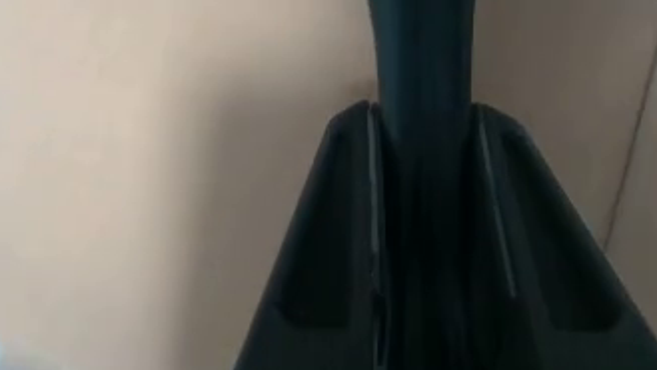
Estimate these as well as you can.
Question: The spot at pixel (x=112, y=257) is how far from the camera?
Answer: Depth: 6.2 inches.

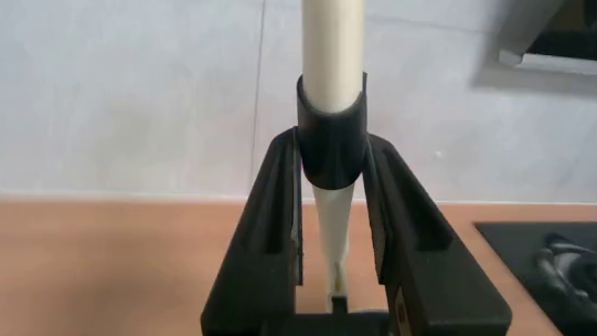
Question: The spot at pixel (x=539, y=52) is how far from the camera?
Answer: Depth: 24.4 inches.

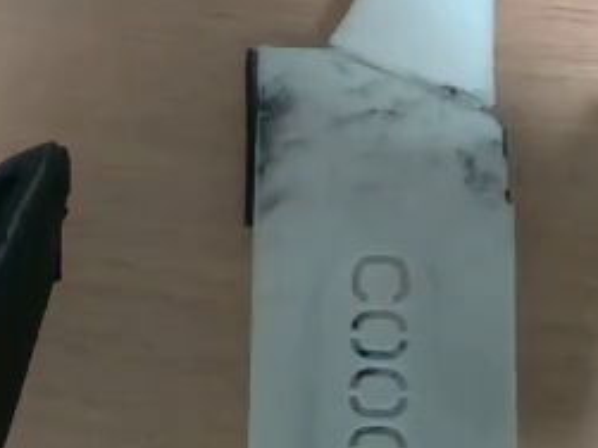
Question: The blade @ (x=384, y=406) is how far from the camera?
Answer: Depth: 4.8 inches.

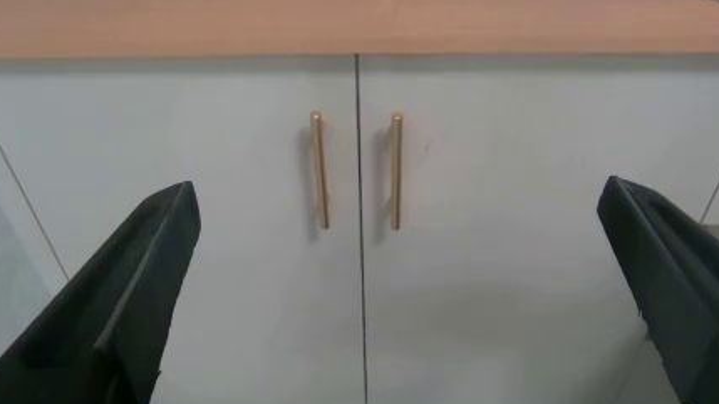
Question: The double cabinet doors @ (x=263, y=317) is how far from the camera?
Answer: Depth: 31.5 inches.

